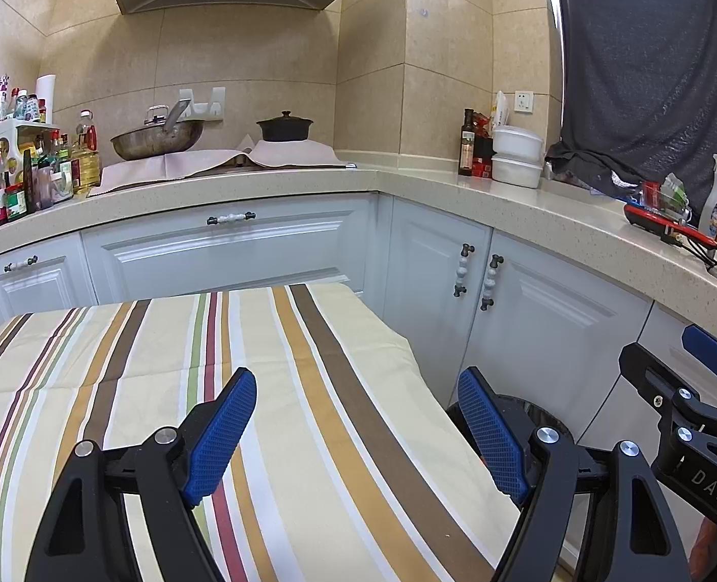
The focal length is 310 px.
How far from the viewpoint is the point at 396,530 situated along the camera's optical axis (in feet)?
0.589

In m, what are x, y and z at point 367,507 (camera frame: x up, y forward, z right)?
(-0.165, 0.198, 0.007)

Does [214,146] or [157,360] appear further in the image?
[214,146]

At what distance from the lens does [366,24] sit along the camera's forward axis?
2.897 ft

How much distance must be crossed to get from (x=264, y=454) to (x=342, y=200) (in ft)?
2.295

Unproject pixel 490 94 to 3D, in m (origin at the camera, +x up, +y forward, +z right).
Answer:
(0.780, 0.990, 0.525)

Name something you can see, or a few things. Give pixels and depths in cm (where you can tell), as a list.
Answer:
- striped tablecloth [154, 360]: 32.9 cm
- bin [525, 405]

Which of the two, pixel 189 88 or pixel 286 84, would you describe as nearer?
pixel 189 88

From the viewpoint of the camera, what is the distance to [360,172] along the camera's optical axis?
790 mm

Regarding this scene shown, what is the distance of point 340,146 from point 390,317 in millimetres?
773

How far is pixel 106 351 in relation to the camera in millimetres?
325

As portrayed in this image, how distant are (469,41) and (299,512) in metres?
1.364

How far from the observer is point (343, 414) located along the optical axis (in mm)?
289

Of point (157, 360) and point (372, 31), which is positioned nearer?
point (157, 360)

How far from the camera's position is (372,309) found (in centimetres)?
101.6

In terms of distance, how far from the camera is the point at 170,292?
67.8 cm

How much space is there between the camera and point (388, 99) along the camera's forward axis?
35.52 inches

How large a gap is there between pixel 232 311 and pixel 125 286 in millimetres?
408
